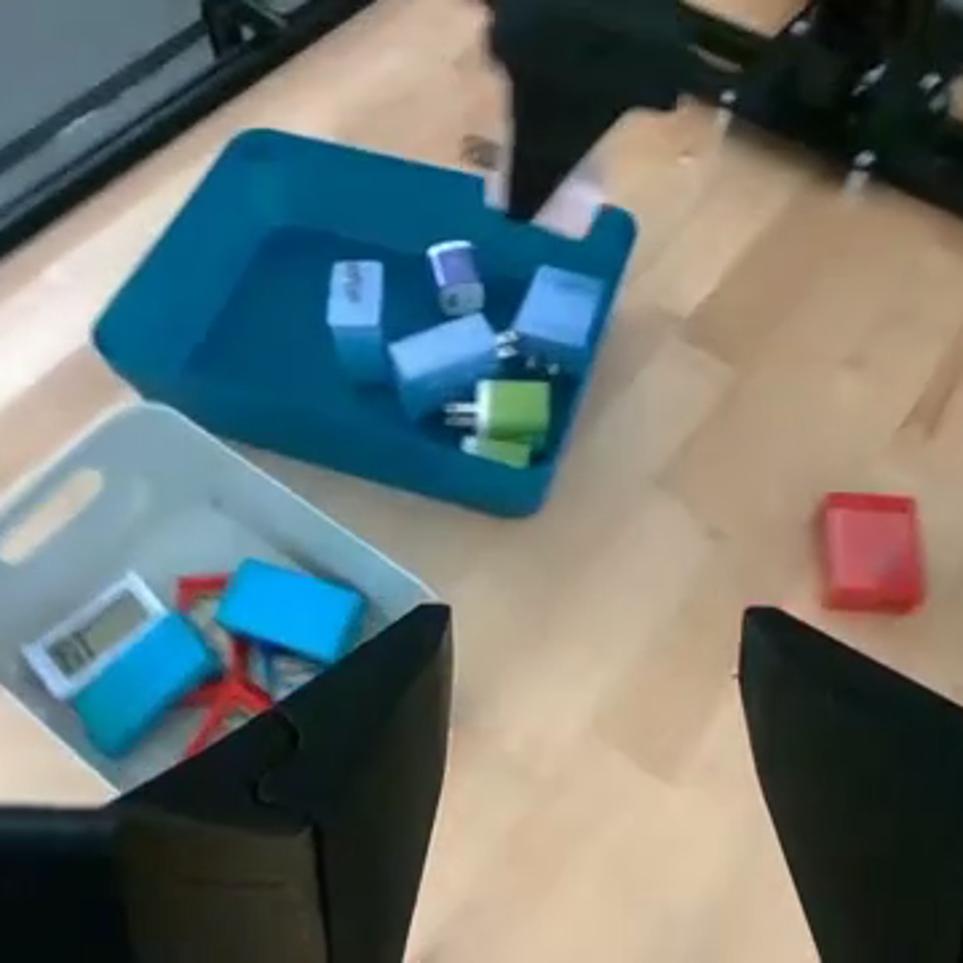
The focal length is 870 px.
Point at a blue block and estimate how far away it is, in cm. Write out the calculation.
Position in the image: (287, 608)
Edge pixels: (277, 651), (304, 570)
Apparent size = sqrt((304 - 277)**2 + (651 - 570)**2) = 85 px
Physical size ~ 4.0 cm
Depth = focal length * physical size / apparent size = 870 * 4.0 / 85 = 40.9 cm
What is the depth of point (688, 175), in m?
0.605
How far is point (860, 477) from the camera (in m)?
0.485
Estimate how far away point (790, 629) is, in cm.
9.8
